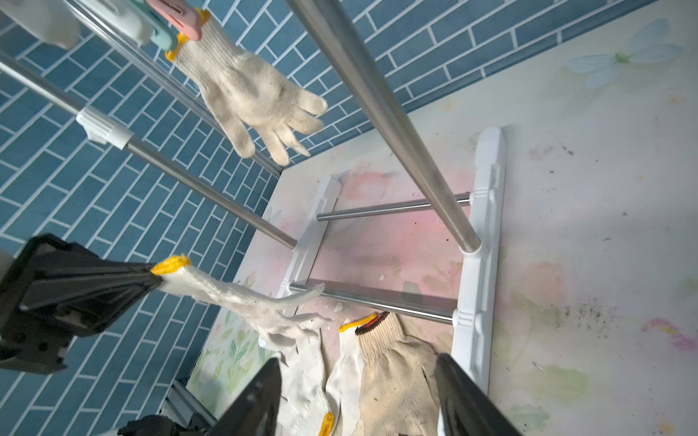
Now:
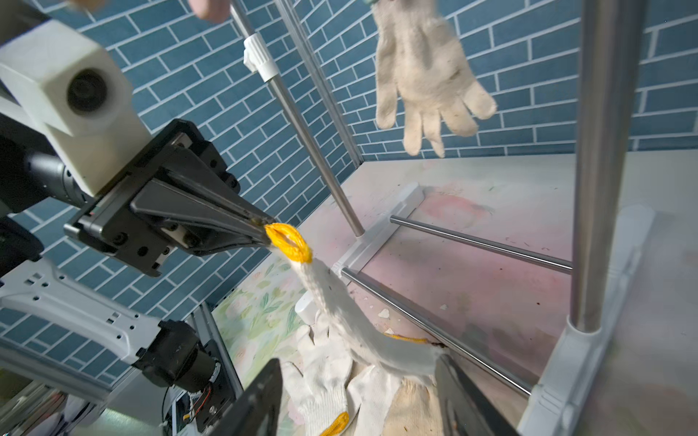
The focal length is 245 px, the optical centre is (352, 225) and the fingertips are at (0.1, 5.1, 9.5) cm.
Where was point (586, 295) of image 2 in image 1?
[455, 224]
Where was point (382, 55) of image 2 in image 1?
[211, 99]
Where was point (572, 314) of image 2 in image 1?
[458, 242]
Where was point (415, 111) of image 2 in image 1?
[267, 131]
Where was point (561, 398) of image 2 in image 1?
[471, 312]
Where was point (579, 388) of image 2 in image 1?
[482, 296]
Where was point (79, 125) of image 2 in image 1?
out of view
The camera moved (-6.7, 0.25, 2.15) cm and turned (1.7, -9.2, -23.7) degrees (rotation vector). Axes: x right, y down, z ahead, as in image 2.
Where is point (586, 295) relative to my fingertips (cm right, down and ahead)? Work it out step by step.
Same point in image 1: (455, 224)
Lens distortion: small
Without the rotation = (455, 224) rotated by (-1.7, 9.2, 23.7) degrees = (493, 285)
Parallax in x = 493 − 586 = -93 px
Pixels from centre = 493 − 352 = 141 px
Depth = (focal length × move right − pixels from centre × move ahead) ÷ parallax = (245 × (-6.7) − 141 × 2.15) ÷ (-93) = (-1641.5 − 303.15) ÷ (-93) = -1944.65 ÷ (-93) = 20.9 cm
Right of the camera ≈ 20.0 cm
Down from the camera ≈ 5.5 cm
Offset = (right, down, depth) − fingertips = (20.0, 5.5, 20.9) − (0.1, 5.1, 9.5) = (19.9, 0.4, 11.4) cm
Between the fingers? no
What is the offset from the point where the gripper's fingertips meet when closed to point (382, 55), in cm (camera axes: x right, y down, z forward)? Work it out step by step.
Same point in image 1: (211, 99)
Lens distortion: small
Without the rotation = (211, 99) rotated by (-1.7, 9.2, 23.7) degrees = (315, 80)
Parallax in x = 315 − 382 = -67 px
Pixels from centre = 315 − 352 = -37 px
Depth = (focal length × move right − pixels from centre × move ahead) ÷ parallax = (245 × (-6.7) − (-37) × 2.15) ÷ (-67) = (-1641.5 − (-79.55)) ÷ (-67) = -1561.95 ÷ (-67) = 23.3 cm
Right of the camera ≈ 2.9 cm
Down from the camera ≈ -15.2 cm
Offset = (right, down, depth) − fingertips = (2.9, -15.2, 23.3) − (0.1, 5.1, 9.5) = (2.8, -20.3, 13.8) cm
Between the fingers? no
